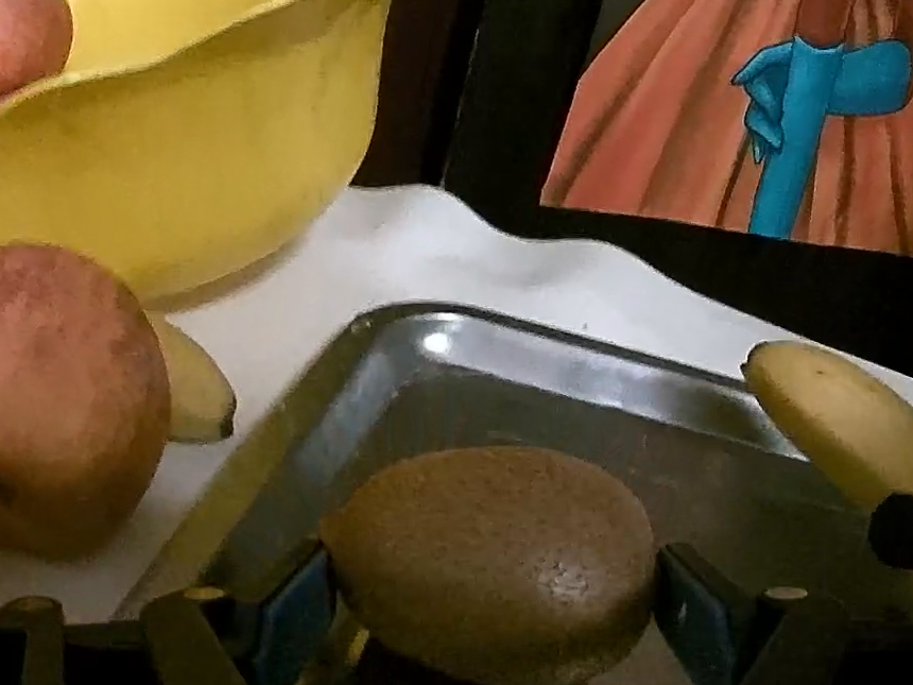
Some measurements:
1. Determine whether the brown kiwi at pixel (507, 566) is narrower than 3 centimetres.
No.
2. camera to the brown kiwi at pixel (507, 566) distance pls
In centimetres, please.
13.4 centimetres.
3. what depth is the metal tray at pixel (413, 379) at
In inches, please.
10.0 inches.
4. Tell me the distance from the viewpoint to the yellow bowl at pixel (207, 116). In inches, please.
7.1 inches.
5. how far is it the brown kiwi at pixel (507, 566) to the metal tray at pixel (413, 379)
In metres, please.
0.127 metres.
